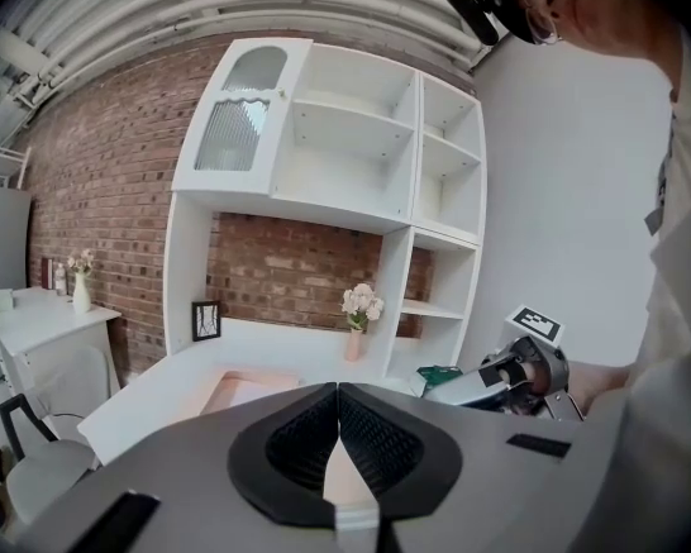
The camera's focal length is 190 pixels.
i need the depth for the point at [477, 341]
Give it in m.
Roughly 0.871 m

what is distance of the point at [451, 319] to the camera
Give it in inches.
Roughly 26.3 in

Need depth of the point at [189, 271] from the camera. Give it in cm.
Roughly 54.2 cm

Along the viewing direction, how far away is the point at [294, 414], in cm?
Roughly 6.6 cm

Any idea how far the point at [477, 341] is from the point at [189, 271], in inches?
Roughly 52.5 in

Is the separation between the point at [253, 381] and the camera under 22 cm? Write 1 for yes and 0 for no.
0

